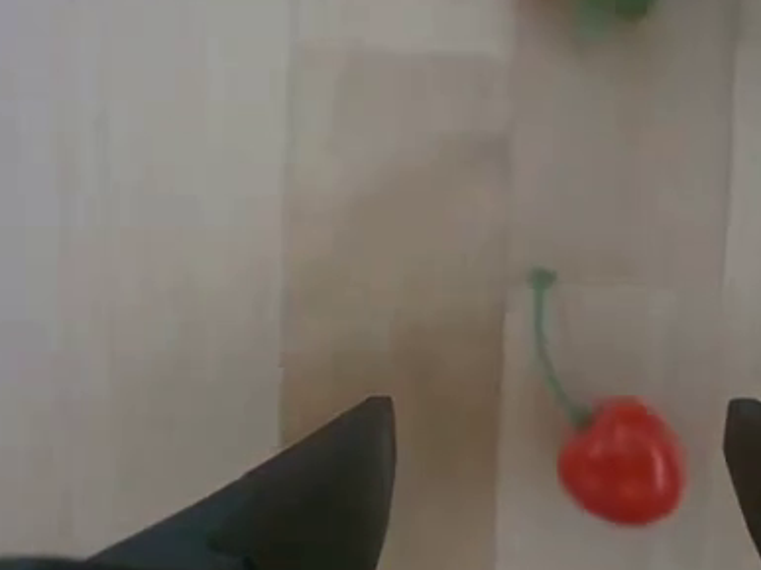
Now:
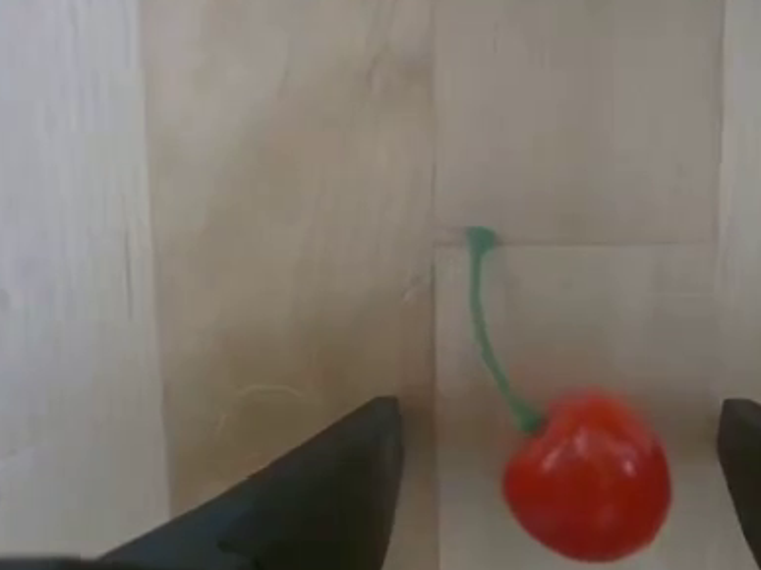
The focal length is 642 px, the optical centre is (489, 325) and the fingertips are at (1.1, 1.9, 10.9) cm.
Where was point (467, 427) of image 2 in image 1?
[528, 421]
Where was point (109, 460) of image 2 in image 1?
[235, 442]
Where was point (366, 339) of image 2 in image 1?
[449, 350]
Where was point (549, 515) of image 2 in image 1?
[593, 490]
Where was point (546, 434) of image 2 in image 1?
[592, 429]
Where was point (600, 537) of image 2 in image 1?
[632, 508]
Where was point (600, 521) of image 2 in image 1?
[632, 496]
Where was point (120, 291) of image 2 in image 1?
[257, 313]
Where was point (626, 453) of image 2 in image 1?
[653, 443]
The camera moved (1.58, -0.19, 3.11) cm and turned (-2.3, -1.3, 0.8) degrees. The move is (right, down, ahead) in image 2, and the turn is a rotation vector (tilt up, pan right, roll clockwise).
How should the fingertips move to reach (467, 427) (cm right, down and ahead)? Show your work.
Match in image 1: (528, 421)
Lens distortion: small
With the camera's turn undone = (528, 421) rotated by (2.3, 1.3, -0.8) degrees = (544, 394)
Parallax in x = 544 - 467 = 77 px
Pixels from centre = 544 - 489 = 55 px
Depth = (focal length · move right - pixels from centre · move ahead) / parallax = (642 · 1.58 - 55 · 3.11) / 77 = (1014.36 - 171.05) / 77 = 843.31 / 77 = 11.0 cm
Right of the camera = (x - centre x) · depth / focal length = (467 - 489) · 11.0 / 642 = -0.4 cm
Down from the camera = (y - centre y) · depth / focal length = (427 - 325) · 11.0 / 642 = 1.7 cm
From the fingertips = (right, down, depth) - fingertips = (-0.4, 1.7, 11.0) - (1.1, 1.9, 10.9) = (-1.5, -0.2, 0.1) cm
Would the fingertips close on that exact spot? yes
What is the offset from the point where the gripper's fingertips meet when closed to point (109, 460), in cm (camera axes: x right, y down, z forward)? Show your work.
Match in image 1: (235, 442)
Lens distortion: small
With the camera's turn undone = (235, 442) rotated by (2.3, 1.3, -0.8) degrees = (255, 418)
Parallax in x = 255 - 109 = 146 px
Pixels from centre = 255 - 489 = -234 px
Depth = (focal length · move right - pixels from centre · move ahead) / parallax = (642 · 1.58 - (-234) · 3.11) / 146 = (1014.36 - (-727.74)) / 146 = 1742.1 / 146 = 11.9 cm
Right of the camera = (x - centre x) · depth / focal length = (109 - 489) · 11.9 / 642 = -7.0 cm
Down from the camera = (y - centre y) · depth / focal length = (460 - 325) · 11.9 / 642 = 2.5 cm
From the fingertips = (right, down, depth) - fingertips = (-7.0, 2.5, 11.9) - (1.1, 1.9, 10.9) = (-8.1, 0.6, 1.0) cm
Would the fingertips close on that exact spot? no
